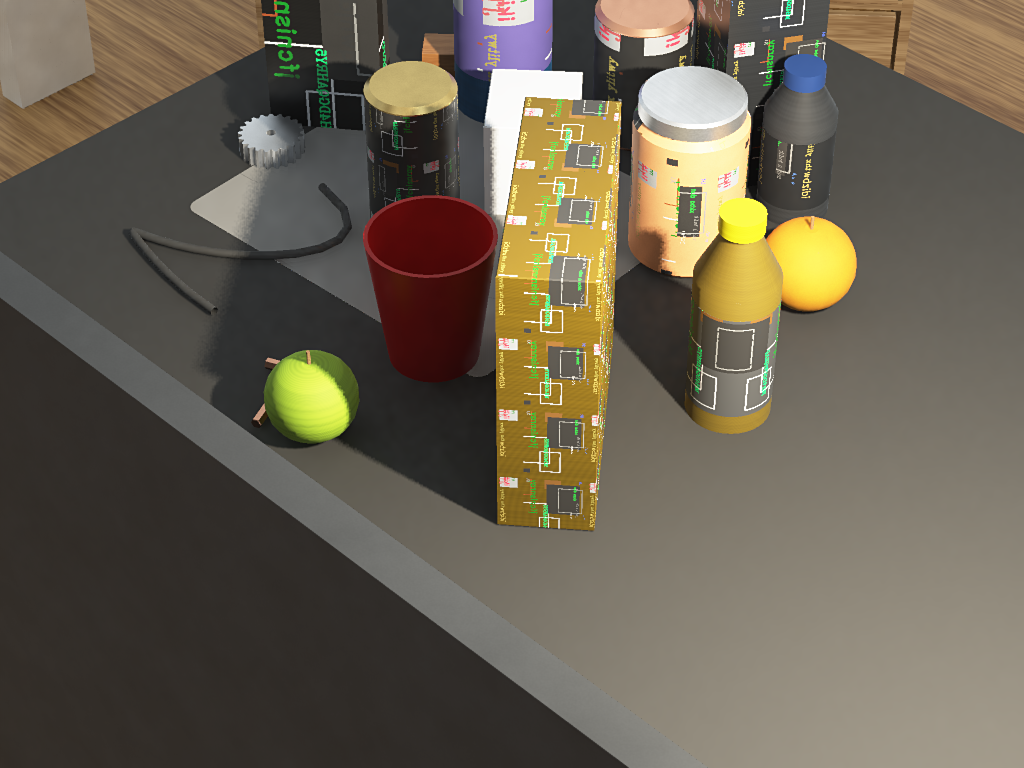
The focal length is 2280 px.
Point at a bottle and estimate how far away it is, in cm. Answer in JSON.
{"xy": [734, 323], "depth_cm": 144.1}
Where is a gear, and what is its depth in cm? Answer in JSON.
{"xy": [271, 141], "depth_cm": 172.5}
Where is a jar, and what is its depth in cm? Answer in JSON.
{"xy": [685, 164], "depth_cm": 155.4}
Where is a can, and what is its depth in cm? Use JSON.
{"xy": [411, 133], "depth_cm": 158.2}
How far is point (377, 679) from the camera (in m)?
0.932
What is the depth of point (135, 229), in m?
1.660
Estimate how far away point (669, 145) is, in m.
1.550
